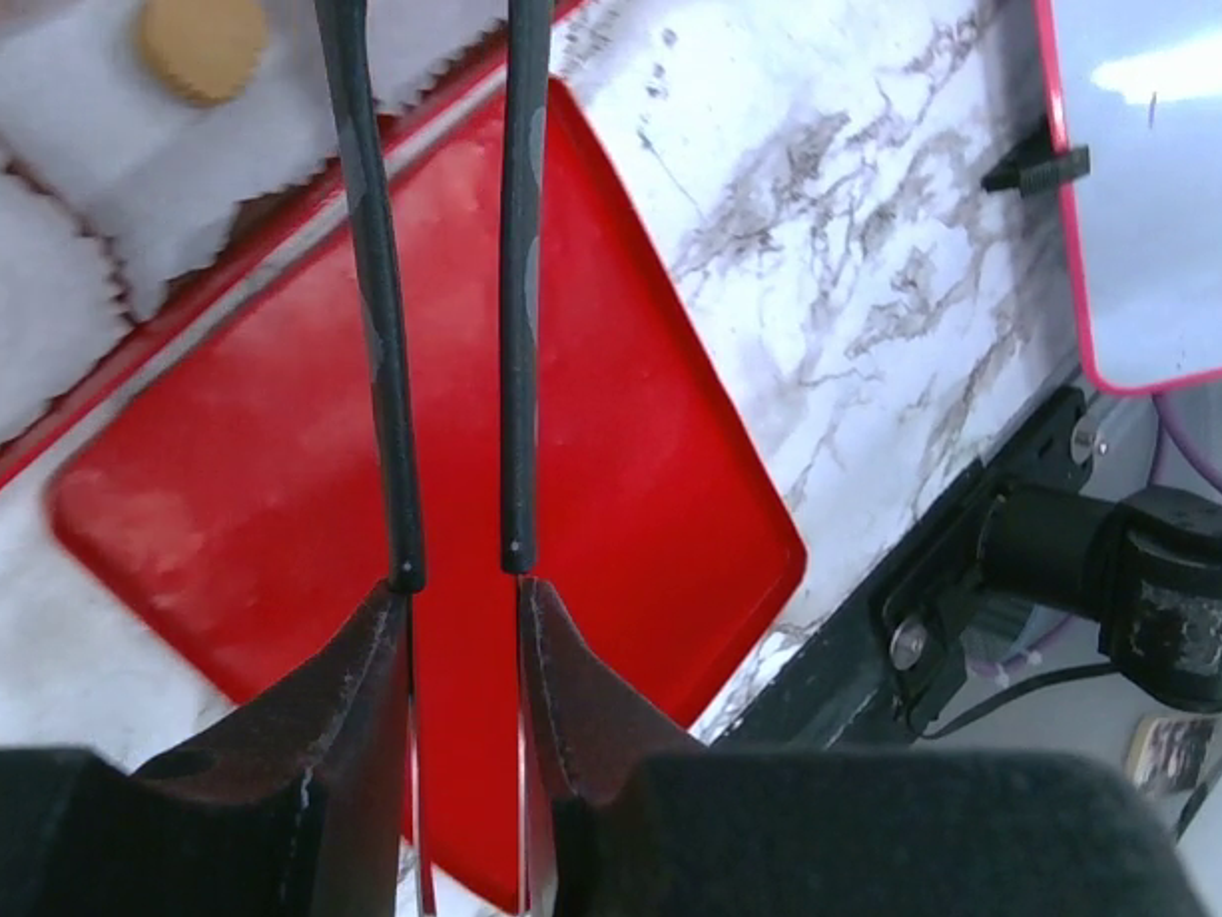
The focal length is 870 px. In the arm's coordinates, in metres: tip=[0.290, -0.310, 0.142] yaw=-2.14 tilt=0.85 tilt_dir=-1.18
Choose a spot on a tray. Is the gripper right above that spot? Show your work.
Tray: pixel (216, 503)
Going straight down, the gripper lands at: (249, 479)
Gap right in the image ≈ -0.011 m
Gap up in the image ≈ -0.006 m
Image right, in the arm's axes = (cos(yaw), sin(yaw)) = (cos(-2.14), sin(-2.14)) = (-0.539, -0.842)
Image up, in the arm's axes = (-sin(yaw), cos(yaw)) = (0.842, -0.539)
Move = gap right × image right + gap up × image up = -0.011 × (-0.539, -0.842) + (-0.006) × (0.842, -0.539) = (0.001, 0.012) m
New position = tip + move = (0.290, -0.310) + (0.001, 0.012) = (0.291, -0.298) m
Length of the move = √(0.001² + 0.012²) = 0.012 m
Lined up (within 0.02 m)? 0.012 < 0.02, so yes
